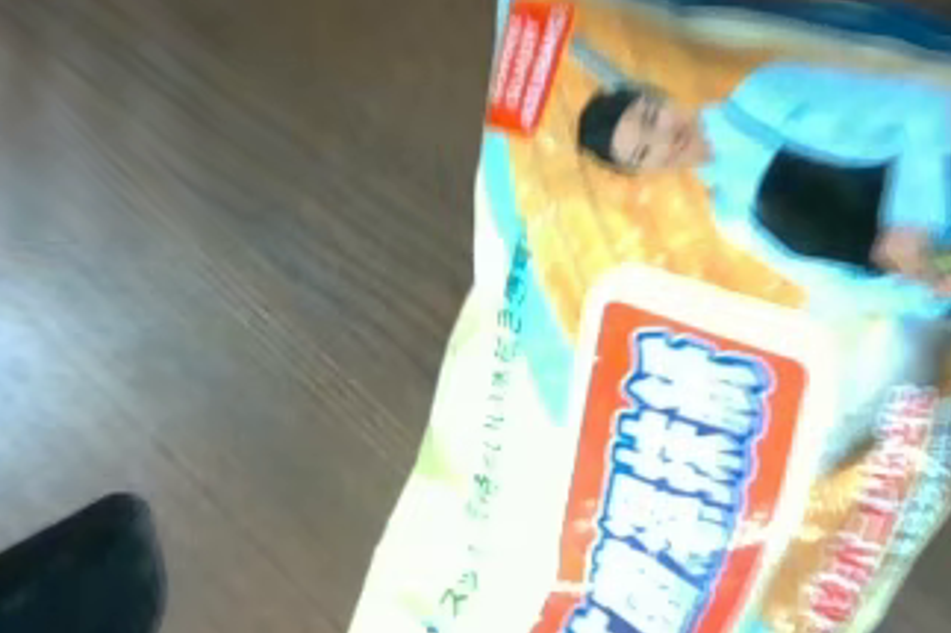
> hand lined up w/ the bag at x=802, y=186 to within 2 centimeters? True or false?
False
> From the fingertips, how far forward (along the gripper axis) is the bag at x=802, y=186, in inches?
About 3.6 inches.
